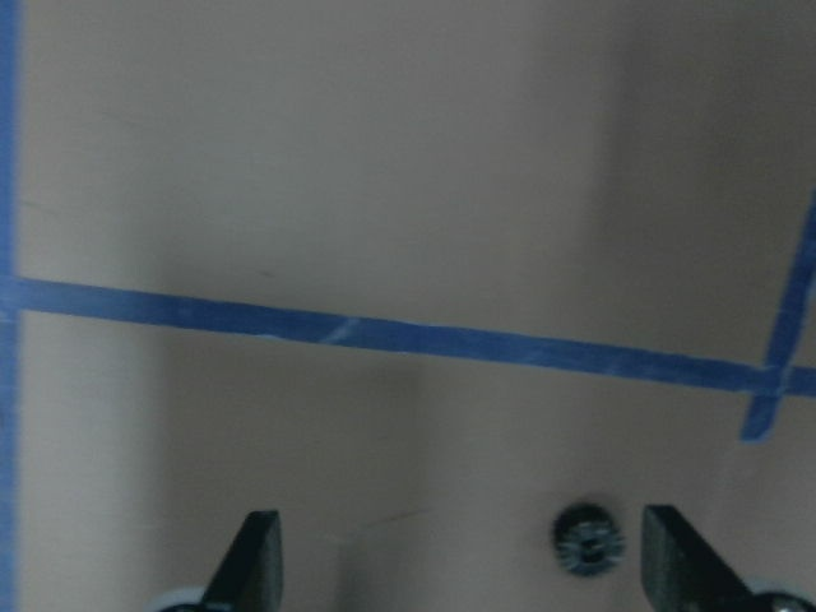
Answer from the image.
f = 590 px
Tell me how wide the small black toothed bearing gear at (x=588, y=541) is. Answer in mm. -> 21
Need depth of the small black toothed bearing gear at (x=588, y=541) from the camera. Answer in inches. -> 7.8
